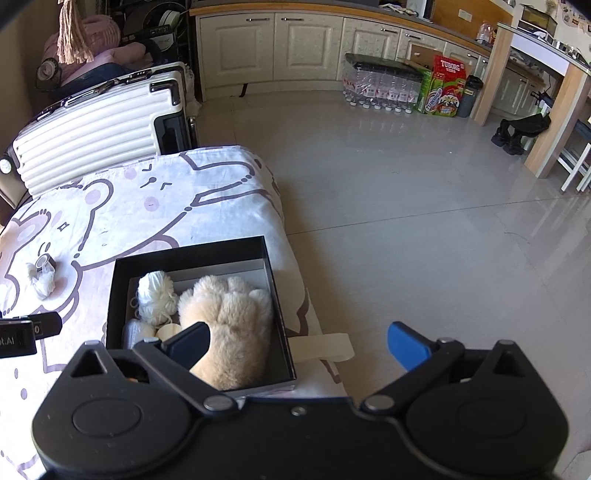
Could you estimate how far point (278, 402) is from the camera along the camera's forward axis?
57 mm

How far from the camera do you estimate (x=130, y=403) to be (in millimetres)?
43

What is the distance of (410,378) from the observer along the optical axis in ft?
0.205

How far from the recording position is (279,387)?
19.3 cm

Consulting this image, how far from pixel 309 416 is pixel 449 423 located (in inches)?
1.51

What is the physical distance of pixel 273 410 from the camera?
0.054 meters

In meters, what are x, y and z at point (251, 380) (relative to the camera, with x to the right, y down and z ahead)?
(-0.046, 0.132, 0.206)

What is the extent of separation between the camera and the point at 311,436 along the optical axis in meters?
0.044

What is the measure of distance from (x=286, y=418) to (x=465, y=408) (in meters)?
0.051

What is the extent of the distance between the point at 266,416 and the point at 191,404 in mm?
22

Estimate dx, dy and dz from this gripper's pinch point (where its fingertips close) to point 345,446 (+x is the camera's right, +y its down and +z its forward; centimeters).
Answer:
(1.0, 1.0, -9.0)

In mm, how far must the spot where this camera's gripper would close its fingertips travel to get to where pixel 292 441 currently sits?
88

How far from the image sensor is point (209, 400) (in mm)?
54

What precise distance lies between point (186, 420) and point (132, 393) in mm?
22

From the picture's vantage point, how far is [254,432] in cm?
4.5

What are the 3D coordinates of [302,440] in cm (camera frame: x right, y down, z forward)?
(0.1, 4.6, 4.2)

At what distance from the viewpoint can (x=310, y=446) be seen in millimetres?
40

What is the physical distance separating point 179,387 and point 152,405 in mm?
12

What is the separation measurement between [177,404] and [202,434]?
14 millimetres

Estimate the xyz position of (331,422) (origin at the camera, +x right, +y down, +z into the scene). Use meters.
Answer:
(0.009, 0.045, 0.049)
